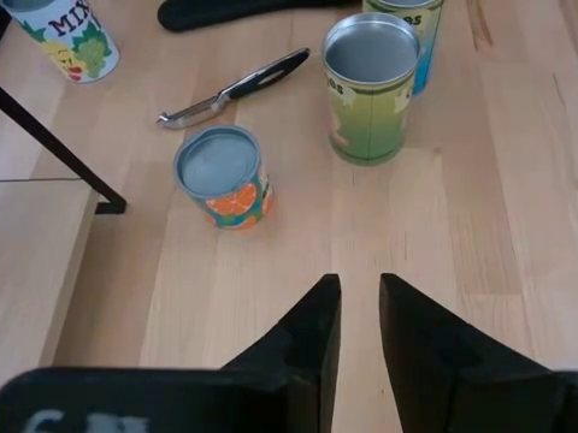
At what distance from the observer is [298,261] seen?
308 millimetres

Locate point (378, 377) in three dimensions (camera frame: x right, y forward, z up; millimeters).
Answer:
(62, 263, -111)

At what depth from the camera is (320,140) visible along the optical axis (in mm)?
354

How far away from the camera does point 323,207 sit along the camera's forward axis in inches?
12.79

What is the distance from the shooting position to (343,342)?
27.7 centimetres

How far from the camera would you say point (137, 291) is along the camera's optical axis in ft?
1.04

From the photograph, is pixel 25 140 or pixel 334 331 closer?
pixel 334 331

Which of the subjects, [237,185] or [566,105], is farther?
[566,105]

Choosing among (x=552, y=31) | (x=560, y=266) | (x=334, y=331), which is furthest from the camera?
(x=552, y=31)

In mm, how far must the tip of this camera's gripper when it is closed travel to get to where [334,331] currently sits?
33

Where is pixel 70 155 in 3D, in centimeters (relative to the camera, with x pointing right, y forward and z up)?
(-15.2, 28.4, 4.2)

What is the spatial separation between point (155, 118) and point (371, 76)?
226 millimetres

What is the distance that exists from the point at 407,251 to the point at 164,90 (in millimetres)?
289

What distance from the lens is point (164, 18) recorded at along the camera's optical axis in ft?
1.44

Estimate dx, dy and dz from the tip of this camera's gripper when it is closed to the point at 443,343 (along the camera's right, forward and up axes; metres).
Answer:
(0.007, -0.043, -0.002)

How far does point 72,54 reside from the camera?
0.39m

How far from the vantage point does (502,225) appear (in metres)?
0.29

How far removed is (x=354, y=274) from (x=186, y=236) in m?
0.14

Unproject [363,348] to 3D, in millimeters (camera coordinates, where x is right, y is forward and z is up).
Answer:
(53, 273, -94)

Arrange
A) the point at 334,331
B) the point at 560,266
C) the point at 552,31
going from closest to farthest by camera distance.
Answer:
the point at 334,331
the point at 560,266
the point at 552,31

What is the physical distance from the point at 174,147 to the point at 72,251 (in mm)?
132

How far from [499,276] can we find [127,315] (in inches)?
11.22

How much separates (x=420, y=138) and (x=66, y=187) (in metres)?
0.29

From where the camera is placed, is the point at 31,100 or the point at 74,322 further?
the point at 31,100

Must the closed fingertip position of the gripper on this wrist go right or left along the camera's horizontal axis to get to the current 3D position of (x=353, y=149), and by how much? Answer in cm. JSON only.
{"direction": "right", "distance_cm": 3.5}

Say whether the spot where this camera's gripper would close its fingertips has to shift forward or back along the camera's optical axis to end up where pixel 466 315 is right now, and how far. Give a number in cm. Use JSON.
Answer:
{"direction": "forward", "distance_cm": 16.3}

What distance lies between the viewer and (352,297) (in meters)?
0.29
